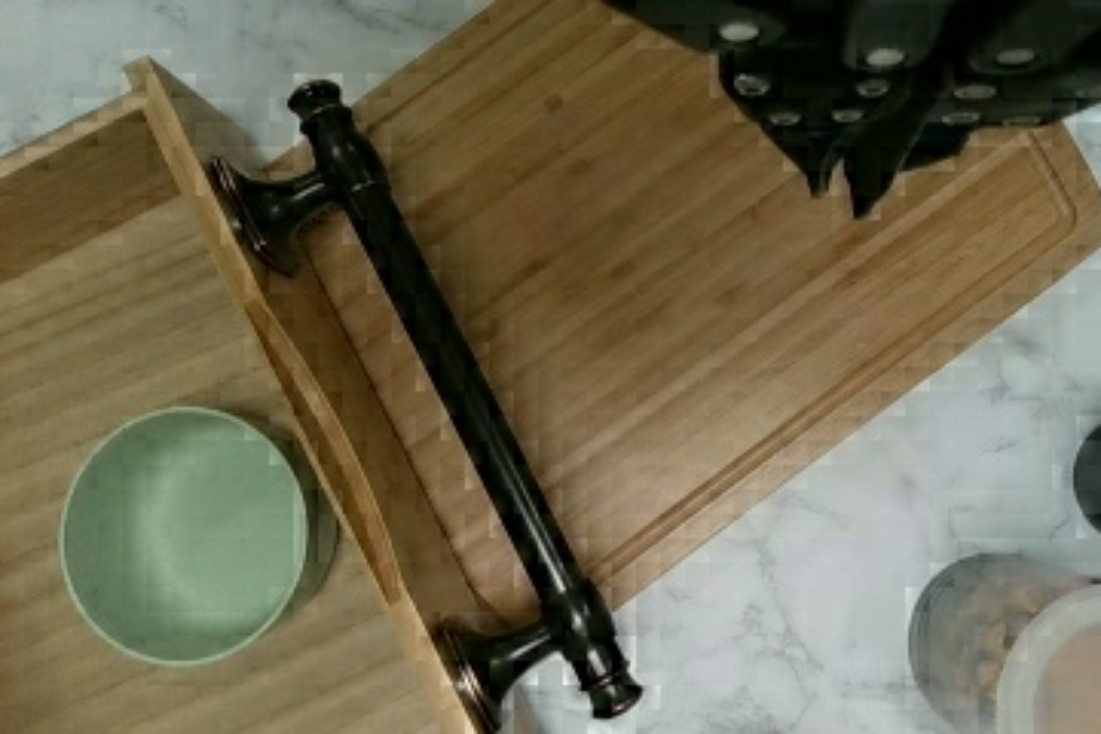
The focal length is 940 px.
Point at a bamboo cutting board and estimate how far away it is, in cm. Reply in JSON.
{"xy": [704, 322], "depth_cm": 49.4}
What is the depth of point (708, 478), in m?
0.488
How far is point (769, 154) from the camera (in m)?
0.502
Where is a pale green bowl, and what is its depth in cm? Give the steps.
Position in the image: (197, 533)
Opposite edges: (97, 450), (270, 623)
Apparent size = √((270 − 97)² + (623 − 450)²) = 245 px
Real size ≈ 11.2 cm
Depth = focal length × real size ÷ apparent size = 940 × 11.2 ÷ 245 = 43.0 cm
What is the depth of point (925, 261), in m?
0.497
